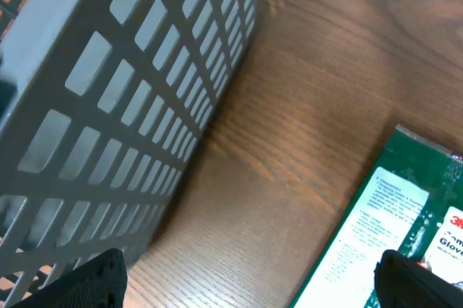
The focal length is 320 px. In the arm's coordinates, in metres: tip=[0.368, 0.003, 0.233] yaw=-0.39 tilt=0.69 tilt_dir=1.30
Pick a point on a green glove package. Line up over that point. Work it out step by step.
Green glove package: pixel (436, 209)
Where the gripper would land: (269, 241)
Gap right in the image ≈ 0.151 m
Gap up in the image ≈ 0.031 m
Image right, in the arm's axes = (cos(yaw), sin(yaw)) = (cos(-0.39), sin(-0.39)) = (0.925, -0.380)
Image up, in the arm's axes = (-sin(yaw), cos(yaw)) = (0.380, 0.925)
Move = gap right · image right + gap up · image up = 0.151 · (0.925, -0.380) + 0.031 · (0.380, 0.925) = (0.151, -0.029) m
Goal = tip + move = (0.368, 0.003) + (0.151, -0.029) = (0.519, -0.026) m
Distance to move = √(0.151² + (-0.029)²) = 0.154 m
Lined up to begin with (within 0.02 m)? 0.154 ≥ 0.02, so no
